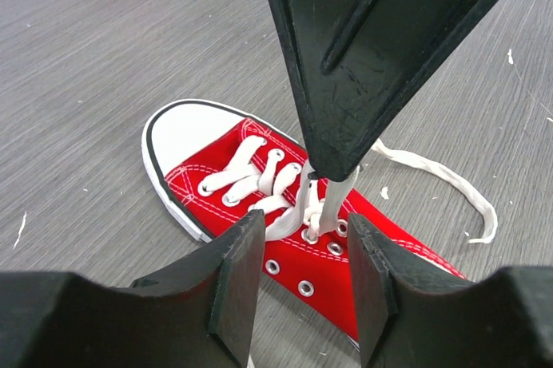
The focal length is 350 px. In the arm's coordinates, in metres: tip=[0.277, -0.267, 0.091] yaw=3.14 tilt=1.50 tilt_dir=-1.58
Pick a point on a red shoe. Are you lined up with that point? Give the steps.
Red shoe: pixel (228, 168)
Where the gripper would land if it went straight down: (303, 219)
Gap right in the image ~ -0.044 m
Gap up in the image ~ 0.052 m
Image right, in the arm's axes = (cos(yaw), sin(yaw)) = (cos(3.14), sin(3.14)) = (-1.000, 0.002)
Image up, in the arm's axes = (-sin(yaw), cos(yaw)) = (-0.002, -1.000)
Move = gap right * image right + gap up * image up = -0.044 * (-1.000, 0.002) + 0.052 * (-0.002, -1.000) = (0.044, -0.052) m
Goal = tip + move = (0.277, -0.267) + (0.044, -0.052) = (0.321, -0.319) m
Length of the move = sqrt(0.044**2 + (-0.052)**2) = 0.068 m
Lined up (within 0.02 m)? 0.068 >= 0.02, so no
